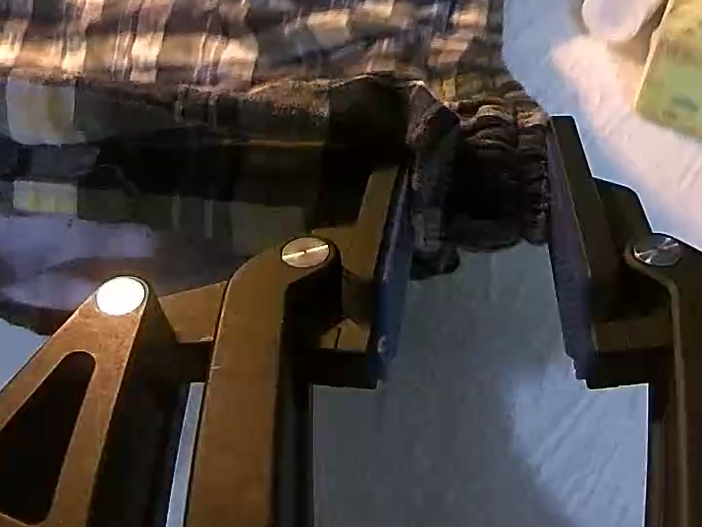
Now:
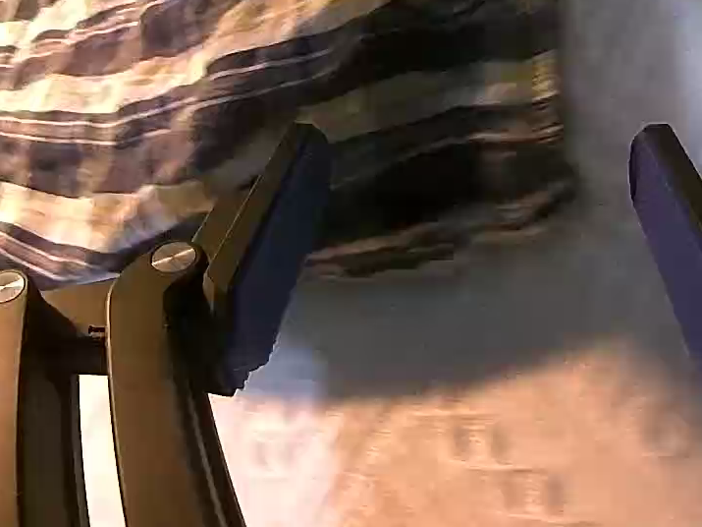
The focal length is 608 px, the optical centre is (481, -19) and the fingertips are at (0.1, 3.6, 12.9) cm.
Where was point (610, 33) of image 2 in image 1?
[521, 27]
